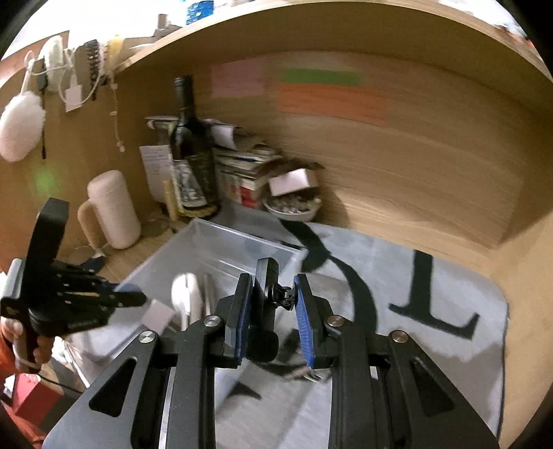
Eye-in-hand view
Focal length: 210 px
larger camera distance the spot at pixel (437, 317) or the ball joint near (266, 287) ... The spot at pixel (437, 317)
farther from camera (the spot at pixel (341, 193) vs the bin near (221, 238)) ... The spot at pixel (341, 193)
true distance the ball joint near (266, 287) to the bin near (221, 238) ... 19.1 cm
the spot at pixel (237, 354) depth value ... 6.4 cm
